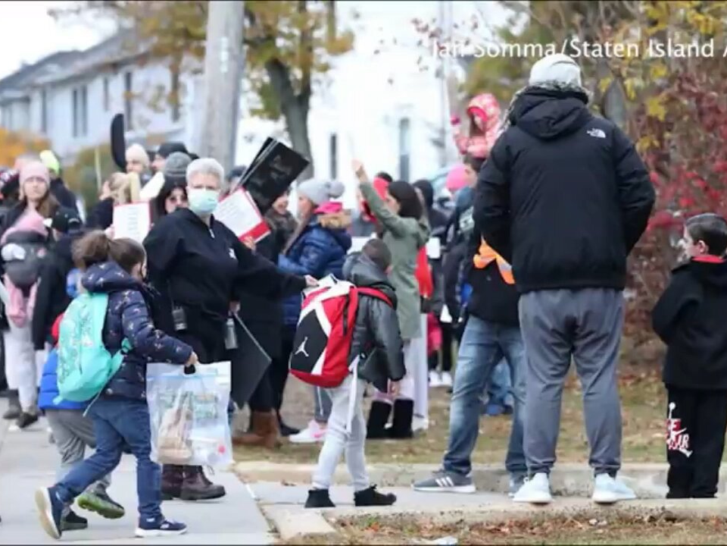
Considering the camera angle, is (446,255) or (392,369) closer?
(392,369)

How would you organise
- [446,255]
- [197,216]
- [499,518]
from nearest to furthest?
[499,518] → [197,216] → [446,255]

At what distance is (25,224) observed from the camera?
43.8ft

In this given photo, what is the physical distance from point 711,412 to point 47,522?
11.3ft

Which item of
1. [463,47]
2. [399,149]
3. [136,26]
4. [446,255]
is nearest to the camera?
[446,255]

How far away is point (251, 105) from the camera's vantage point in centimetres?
4018

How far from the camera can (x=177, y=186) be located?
1098 cm

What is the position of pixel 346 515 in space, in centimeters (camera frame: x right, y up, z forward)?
(-8, -111, 836)

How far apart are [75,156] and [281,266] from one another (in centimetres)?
5411

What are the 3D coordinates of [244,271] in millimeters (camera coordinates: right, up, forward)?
(-673, 11, 10342)

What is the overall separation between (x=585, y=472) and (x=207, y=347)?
7.98 ft

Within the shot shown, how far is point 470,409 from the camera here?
10.2 meters

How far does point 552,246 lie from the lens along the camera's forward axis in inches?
323

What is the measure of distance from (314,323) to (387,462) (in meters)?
2.52

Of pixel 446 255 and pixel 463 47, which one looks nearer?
pixel 446 255

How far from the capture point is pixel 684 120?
15601 millimetres

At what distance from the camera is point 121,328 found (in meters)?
8.68

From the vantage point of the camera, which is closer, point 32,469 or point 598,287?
point 598,287

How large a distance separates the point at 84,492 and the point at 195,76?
27.7 metres

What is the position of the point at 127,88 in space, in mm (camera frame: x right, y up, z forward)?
(-8110, 6340, 62574)

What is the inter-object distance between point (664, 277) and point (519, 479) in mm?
6230

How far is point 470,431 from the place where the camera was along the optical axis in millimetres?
10205

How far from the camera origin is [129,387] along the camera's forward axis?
8.74 meters
